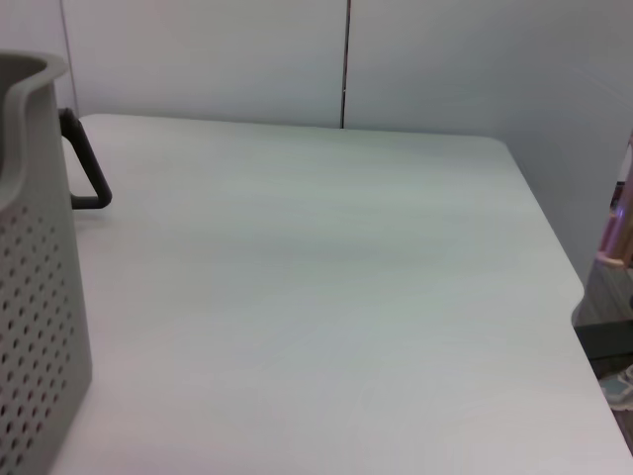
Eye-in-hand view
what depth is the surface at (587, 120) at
About 80.4 centimeters.
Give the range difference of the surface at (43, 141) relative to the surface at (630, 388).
About -102.9 centimeters.
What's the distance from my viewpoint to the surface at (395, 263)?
About 50.8 centimeters.
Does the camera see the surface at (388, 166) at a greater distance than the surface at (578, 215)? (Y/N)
N.
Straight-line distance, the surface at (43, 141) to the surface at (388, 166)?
About 48.3 centimeters.
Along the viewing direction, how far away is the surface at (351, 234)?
About 55.2 centimeters.
